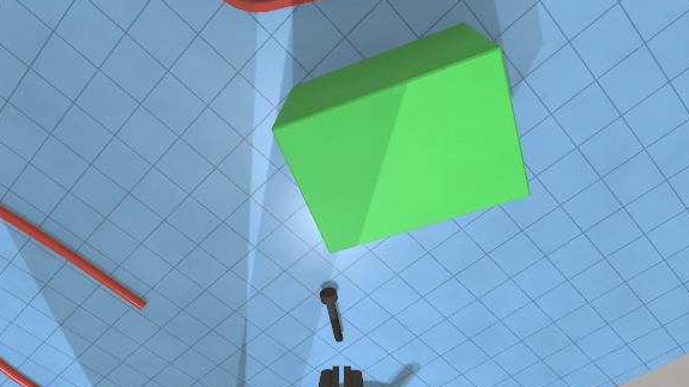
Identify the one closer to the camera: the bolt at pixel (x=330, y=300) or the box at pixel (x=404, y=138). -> the box
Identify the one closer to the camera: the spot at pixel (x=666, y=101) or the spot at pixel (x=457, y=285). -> the spot at pixel (x=666, y=101)
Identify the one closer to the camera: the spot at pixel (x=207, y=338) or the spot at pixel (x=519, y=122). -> the spot at pixel (x=519, y=122)
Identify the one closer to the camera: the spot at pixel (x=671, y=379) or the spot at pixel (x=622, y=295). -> the spot at pixel (x=622, y=295)
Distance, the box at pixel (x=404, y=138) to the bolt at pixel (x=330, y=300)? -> about 148 mm
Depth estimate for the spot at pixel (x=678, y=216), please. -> about 265 mm
